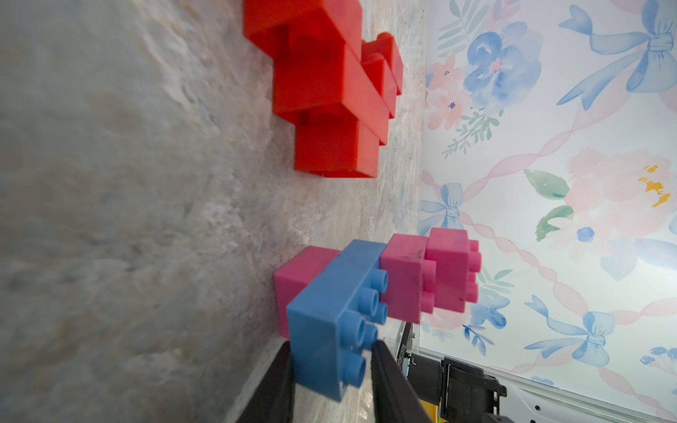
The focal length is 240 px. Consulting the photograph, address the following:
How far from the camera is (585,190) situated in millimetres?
484

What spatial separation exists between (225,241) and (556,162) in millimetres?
661

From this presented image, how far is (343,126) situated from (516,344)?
0.776 m

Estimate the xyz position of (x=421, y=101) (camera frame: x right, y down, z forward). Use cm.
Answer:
(17.6, -21.5, 47.6)

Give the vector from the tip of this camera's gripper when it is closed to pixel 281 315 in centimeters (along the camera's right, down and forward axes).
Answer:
(-2.3, -1.0, 0.7)

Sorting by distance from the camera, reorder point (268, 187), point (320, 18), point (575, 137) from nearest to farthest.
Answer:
point (320, 18)
point (268, 187)
point (575, 137)

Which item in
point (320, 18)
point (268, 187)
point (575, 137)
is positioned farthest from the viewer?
point (575, 137)

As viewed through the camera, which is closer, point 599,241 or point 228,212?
point 228,212

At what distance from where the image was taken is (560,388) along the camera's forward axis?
23.11 inches

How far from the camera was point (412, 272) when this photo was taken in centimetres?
10.5

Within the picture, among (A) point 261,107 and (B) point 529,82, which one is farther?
(B) point 529,82

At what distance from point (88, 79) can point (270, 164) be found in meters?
0.051

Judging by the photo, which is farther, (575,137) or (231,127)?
(575,137)

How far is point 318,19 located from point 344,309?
8.3 cm

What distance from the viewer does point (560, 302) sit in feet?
1.791

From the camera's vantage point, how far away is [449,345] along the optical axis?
685mm

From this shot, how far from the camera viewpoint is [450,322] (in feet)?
2.195

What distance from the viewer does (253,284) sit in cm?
8.9

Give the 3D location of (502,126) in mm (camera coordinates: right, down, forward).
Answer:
(370, -182, 518)

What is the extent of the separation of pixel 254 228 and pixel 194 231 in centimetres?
2.3

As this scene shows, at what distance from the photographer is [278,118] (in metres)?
0.092

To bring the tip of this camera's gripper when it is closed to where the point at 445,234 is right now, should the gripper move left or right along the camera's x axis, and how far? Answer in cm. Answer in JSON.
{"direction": "right", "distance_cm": 6.2}

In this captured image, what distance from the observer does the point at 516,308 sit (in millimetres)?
588

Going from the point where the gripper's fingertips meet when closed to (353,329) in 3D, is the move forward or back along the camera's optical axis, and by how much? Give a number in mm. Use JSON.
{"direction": "back", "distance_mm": 22}

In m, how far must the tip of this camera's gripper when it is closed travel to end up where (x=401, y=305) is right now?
0.037

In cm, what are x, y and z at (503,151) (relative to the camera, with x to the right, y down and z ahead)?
(37.8, -13.4, 52.6)

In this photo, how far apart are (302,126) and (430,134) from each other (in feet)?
1.828
